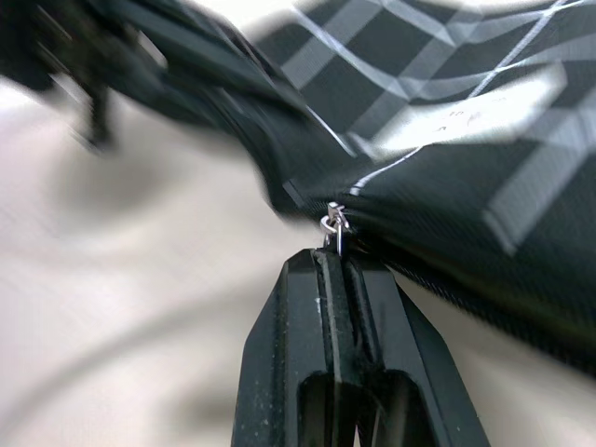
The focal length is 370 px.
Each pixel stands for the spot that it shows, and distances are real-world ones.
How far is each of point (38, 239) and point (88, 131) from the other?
0.057 m

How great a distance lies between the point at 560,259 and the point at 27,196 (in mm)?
207

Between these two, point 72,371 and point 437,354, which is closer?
point 437,354

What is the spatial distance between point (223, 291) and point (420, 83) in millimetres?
121

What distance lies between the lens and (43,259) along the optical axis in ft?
0.493

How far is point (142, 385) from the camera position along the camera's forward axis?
11.6cm

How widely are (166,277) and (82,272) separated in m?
0.037

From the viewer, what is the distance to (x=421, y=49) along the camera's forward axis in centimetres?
17.2

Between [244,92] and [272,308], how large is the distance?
7.7 cm

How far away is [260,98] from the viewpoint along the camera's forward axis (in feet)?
0.384

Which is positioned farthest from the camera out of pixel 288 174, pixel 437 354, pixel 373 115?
pixel 373 115

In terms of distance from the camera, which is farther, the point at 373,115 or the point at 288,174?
the point at 373,115

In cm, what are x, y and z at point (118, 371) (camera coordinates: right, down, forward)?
(-5.7, 4.9, 12.0)

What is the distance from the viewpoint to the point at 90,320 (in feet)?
0.430

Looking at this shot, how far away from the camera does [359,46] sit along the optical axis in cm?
18.0

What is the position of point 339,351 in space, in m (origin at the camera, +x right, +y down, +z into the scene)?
(0.007, 0.021, 0.060)

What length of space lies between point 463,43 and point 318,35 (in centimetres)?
7.2

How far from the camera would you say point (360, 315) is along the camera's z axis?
0.213 ft

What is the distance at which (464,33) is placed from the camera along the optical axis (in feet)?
0.577

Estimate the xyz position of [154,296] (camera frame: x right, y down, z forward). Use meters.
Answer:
(-0.050, 0.027, 0.132)

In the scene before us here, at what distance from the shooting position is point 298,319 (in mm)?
64

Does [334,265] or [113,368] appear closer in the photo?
[334,265]

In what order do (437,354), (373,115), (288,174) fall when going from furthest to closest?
(373,115)
(288,174)
(437,354)
